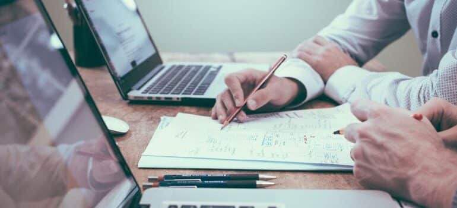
**Question:** How do the pencil near (412, 116) and the laptop keyboard near (184, 80) compare, which is closer to the camera?
**Answer:** pencil

**Question:** How do the pen near (209, 183) and the rose gold pen near (255, 90) compare, which is closer to the camera?
**Answer:** pen

**Question:** How do the surface at (12, 65) and the surface at (363, 23) compare, which is closer to the camera?
**Answer:** surface at (12, 65)

**Question:** i need the depth for the surface at (86, 102)
[inches] Just the number.
**Answer:** 24.2

**Question:** Depth to the surface at (61, 61), please. [inches] Just the number.
**Answer:** 23.5

